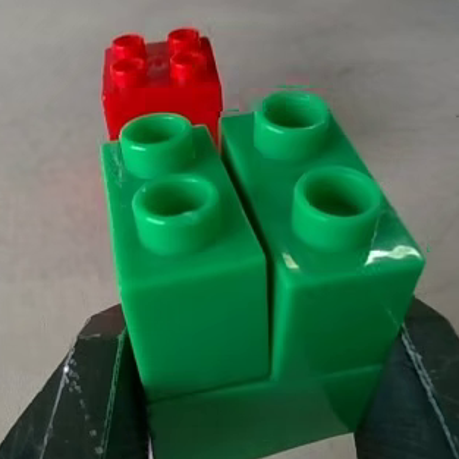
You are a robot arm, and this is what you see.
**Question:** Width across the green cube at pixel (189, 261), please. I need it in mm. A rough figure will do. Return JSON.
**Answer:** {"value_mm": 17}

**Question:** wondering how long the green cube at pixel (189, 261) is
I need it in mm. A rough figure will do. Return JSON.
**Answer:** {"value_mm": 39}

